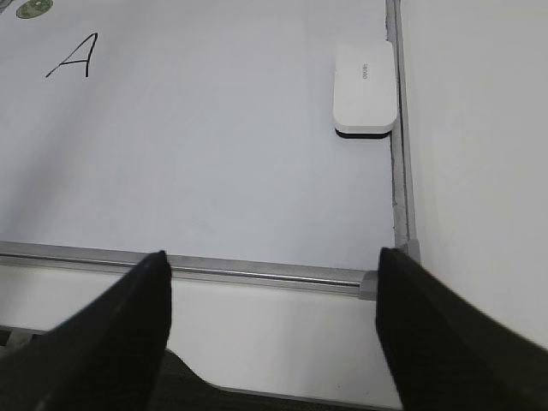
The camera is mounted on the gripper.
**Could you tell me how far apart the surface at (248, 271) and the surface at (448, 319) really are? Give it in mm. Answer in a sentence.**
The Euclidean distance from the surface at (248, 271) to the surface at (448, 319) measures 275 mm.

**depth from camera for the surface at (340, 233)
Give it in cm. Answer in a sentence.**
The estimated depth of the surface at (340, 233) from the camera is 36.6 cm.

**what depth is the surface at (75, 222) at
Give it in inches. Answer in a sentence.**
The z-distance from the camera to the surface at (75, 222) is 15.8 in.

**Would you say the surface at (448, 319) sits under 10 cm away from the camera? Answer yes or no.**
yes

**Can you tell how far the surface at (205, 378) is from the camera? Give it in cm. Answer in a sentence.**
From the lens, the surface at (205, 378) is about 31.5 cm away.

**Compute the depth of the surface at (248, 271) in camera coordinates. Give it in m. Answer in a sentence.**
The surface at (248, 271) has a depth from the camera of 0.348 m.

